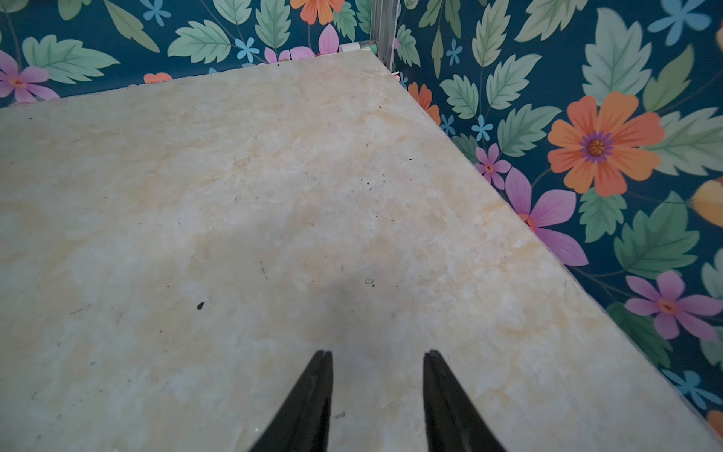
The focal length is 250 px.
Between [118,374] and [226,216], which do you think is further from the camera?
[226,216]

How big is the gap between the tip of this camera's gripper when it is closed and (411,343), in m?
0.108

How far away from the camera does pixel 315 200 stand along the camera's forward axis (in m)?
0.253

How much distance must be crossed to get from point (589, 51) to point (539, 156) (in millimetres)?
95

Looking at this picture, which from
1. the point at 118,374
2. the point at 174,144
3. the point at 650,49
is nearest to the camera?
the point at 118,374

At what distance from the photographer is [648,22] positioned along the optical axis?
0.621ft

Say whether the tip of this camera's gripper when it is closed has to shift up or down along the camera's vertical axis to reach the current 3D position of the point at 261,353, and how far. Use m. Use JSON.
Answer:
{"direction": "down", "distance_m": 0.035}

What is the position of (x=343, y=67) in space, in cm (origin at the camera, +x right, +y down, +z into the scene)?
(-3.2, -22.4, 39.1)

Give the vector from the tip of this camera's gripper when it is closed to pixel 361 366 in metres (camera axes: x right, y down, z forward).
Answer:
(-0.003, 0.044, 0.085)

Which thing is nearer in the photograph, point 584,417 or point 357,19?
point 584,417

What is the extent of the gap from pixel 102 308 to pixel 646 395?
0.406 meters

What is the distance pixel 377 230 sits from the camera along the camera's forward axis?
24.3cm

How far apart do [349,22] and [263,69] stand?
14.5 centimetres

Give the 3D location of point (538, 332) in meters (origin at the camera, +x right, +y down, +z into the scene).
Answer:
(0.140, 0.083, 0.205)

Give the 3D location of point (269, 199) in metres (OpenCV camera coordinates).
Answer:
(-0.094, -0.022, 0.248)

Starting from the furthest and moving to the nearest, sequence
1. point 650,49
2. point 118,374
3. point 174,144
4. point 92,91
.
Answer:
point 92,91 > point 174,144 > point 650,49 > point 118,374

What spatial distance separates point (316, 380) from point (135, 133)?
343mm

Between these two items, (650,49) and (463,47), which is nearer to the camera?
(650,49)

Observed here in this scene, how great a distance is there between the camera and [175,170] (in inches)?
10.14

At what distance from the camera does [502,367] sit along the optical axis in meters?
0.189

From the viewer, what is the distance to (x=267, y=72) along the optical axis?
0.372m

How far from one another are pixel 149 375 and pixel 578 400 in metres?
0.296

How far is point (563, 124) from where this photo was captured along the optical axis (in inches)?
10.16

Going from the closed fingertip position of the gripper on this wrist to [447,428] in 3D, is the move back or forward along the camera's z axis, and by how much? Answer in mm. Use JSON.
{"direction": "back", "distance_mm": 34}

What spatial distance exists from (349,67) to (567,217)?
0.347 m

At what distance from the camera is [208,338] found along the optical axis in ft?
0.589

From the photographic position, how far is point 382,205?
259 millimetres
